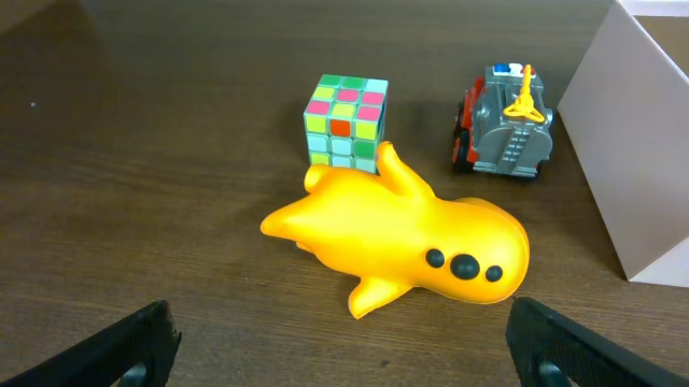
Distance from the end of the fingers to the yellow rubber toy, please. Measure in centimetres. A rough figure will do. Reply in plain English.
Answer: About 10 cm.
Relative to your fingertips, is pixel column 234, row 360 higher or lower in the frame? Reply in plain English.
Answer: In the frame, pixel column 234, row 360 appears lower than the fingertips.
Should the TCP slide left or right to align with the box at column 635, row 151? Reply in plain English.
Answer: Confirmed: right.
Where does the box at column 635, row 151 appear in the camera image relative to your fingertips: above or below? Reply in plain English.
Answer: In the camera image, the box at column 635, row 151 is above the fingertips.
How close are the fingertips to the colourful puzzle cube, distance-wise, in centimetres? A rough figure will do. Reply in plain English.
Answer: Distance is 18 cm.
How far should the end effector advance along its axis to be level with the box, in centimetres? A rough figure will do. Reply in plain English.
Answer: I'd say 14 cm.
